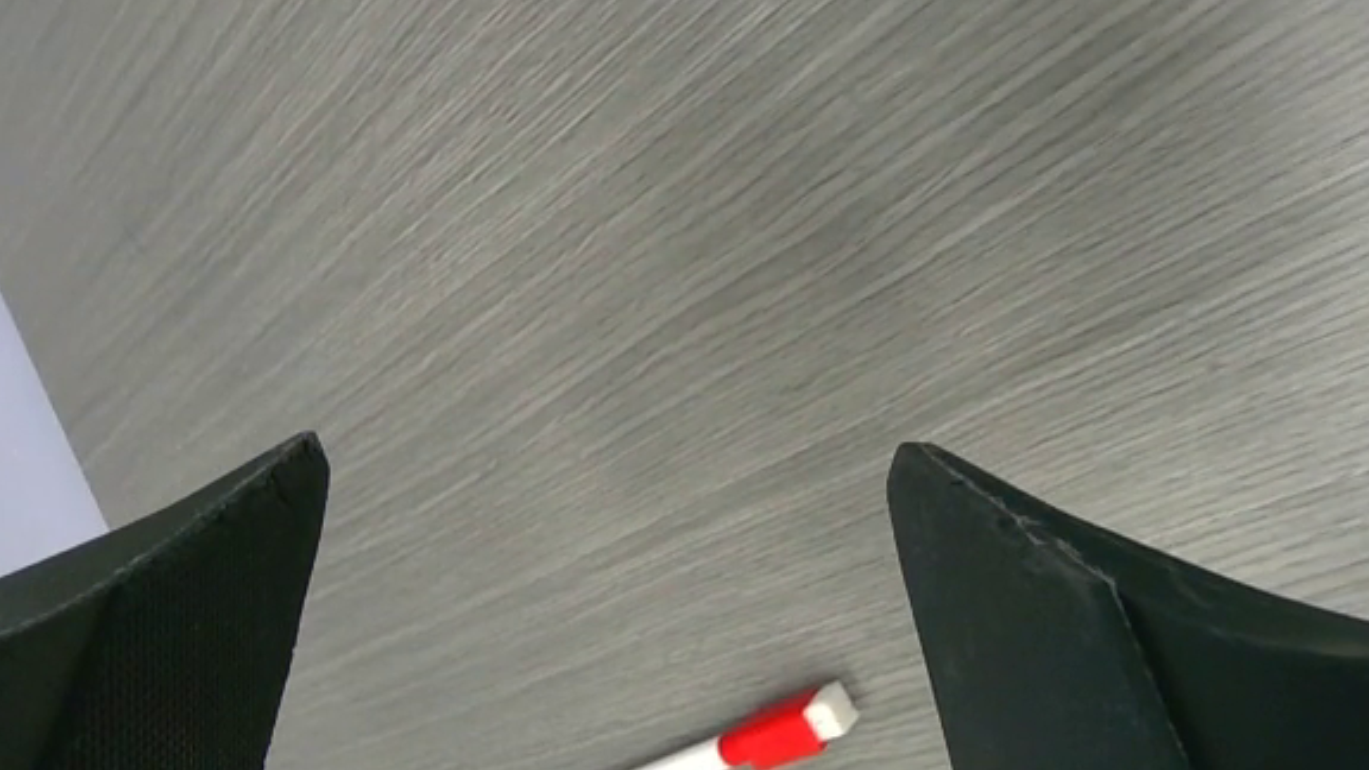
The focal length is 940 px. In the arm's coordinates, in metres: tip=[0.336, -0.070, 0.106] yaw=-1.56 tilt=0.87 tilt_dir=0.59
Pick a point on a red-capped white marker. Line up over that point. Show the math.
Red-capped white marker: at (787, 730)
Where the gripper would land: (830, 359)
Error right in the image ≈ -0.003 m
Error up in the image ≈ -0.096 m
Image right, in the arm's axes = (cos(yaw), sin(yaw)) = (cos(-1.56), sin(-1.56)) = (0.011, -1.000)
Image up, in the arm's axes = (-sin(yaw), cos(yaw)) = (1.000, 0.011)
Move = error right × image right + error up × image up = -0.003 × (0.011, -1.000) + (-0.096) × (1.000, 0.011) = (-0.096, 0.002) m
Target = tip + move = (0.336, -0.070) + (-0.096, 0.002) = (0.240, -0.068) m
Distance to move = √((-0.096)² + 0.002²) = 0.096 m
Lined up to begin with (within 0.02 m)? 0.096 ≥ 0.02, so no
